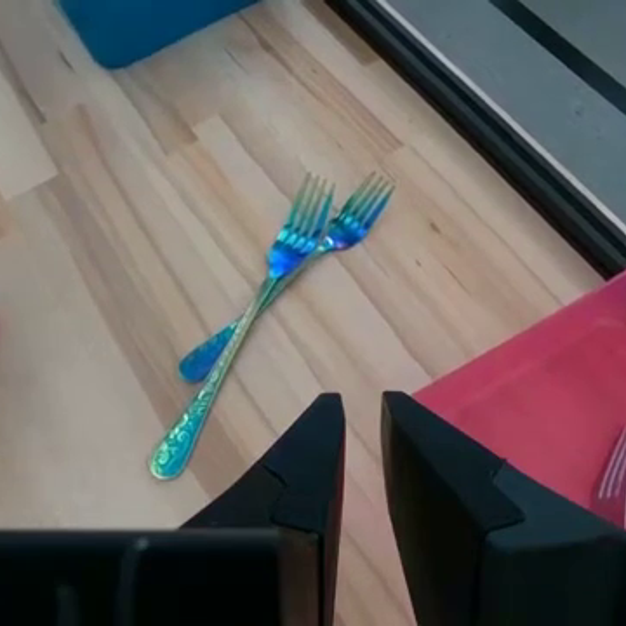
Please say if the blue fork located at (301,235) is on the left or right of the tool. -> Left
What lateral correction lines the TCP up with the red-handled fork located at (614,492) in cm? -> Right by 15.1 centimetres
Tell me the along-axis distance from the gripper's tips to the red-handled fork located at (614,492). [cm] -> 15.3 centimetres
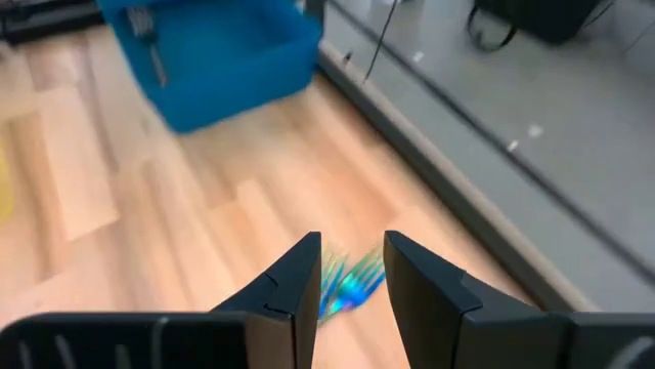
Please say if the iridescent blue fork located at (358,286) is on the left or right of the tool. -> Right
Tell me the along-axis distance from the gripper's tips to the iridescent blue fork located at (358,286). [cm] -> 12.1 centimetres
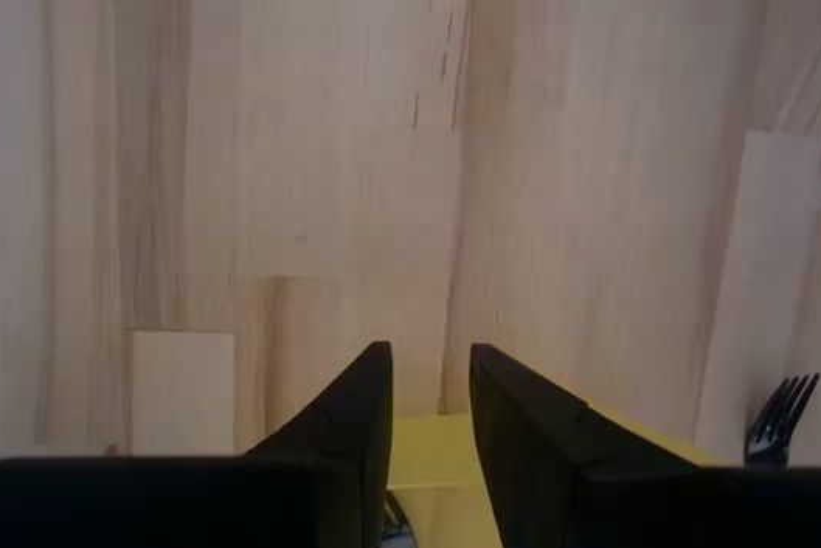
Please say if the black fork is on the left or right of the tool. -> Right
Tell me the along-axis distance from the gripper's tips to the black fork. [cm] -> 12.6 centimetres
